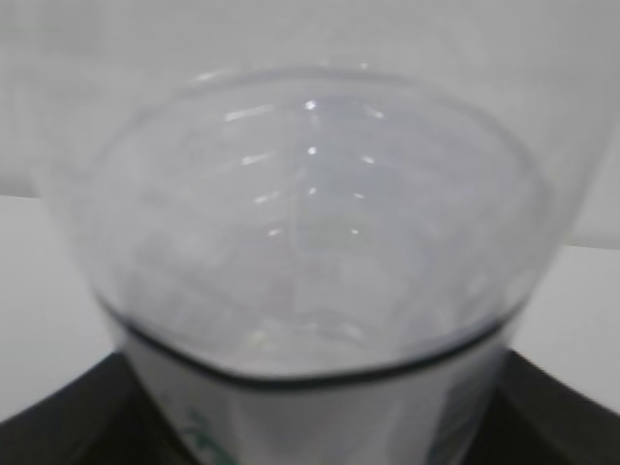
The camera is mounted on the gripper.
Between the surface at (39, 391) and the surface at (600, 191), the one more in the foreground is the surface at (39, 391).
Judging by eye, the surface at (40, 46) is 34.0 centimetres from the camera.
The z-distance from the camera to the surface at (36, 43) is 33.9 centimetres.
The actual distance between the surface at (568, 38) and the surface at (36, 43) is close to 36.1 centimetres.
Measured point to point, the surface at (600, 191) and the surface at (39, 391) are 41.2 centimetres apart.
The camera sees the surface at (568, 38) at a depth of 30.8 centimetres.
